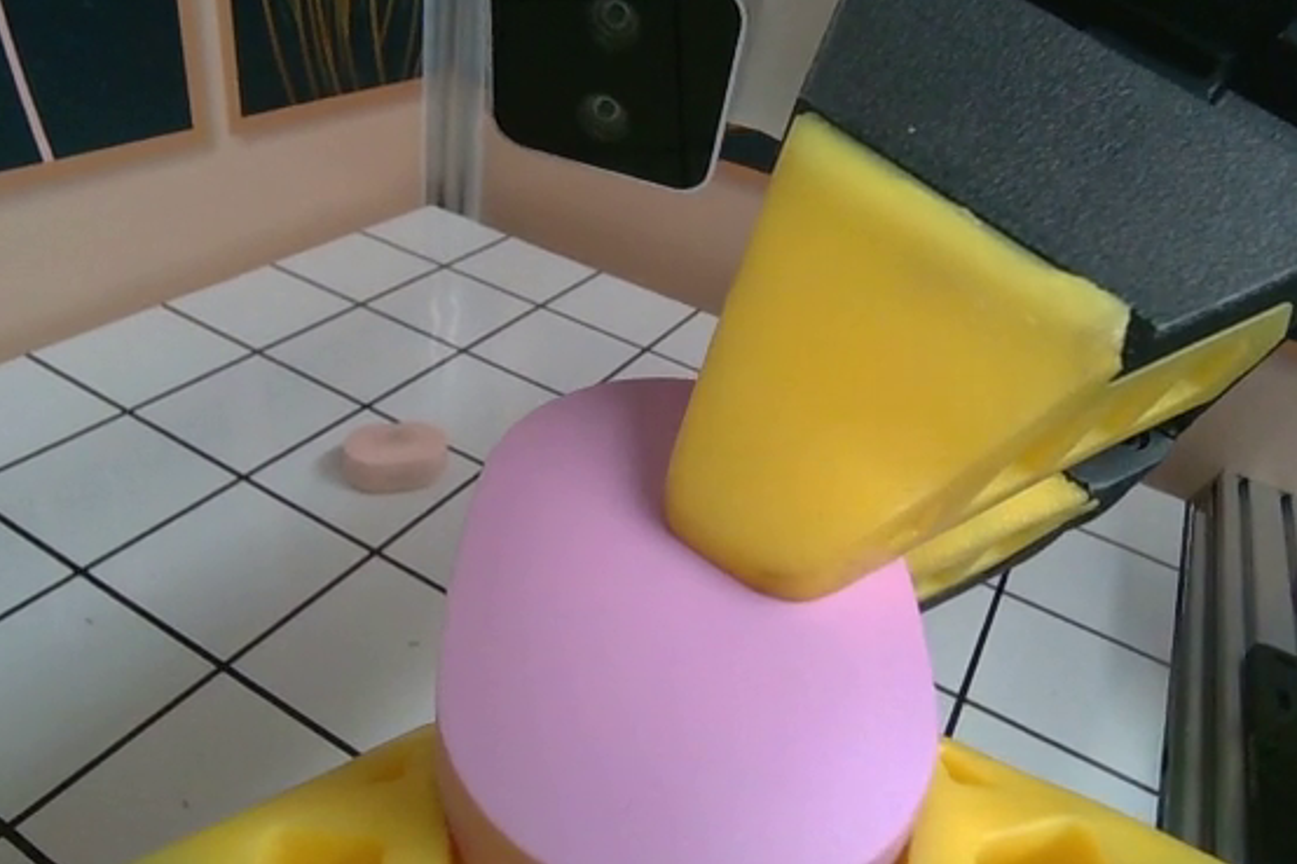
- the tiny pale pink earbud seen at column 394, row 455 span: 5.9 cm.
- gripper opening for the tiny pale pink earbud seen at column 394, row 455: 4.1 cm.
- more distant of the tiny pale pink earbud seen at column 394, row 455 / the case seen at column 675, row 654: The tiny pale pink earbud.
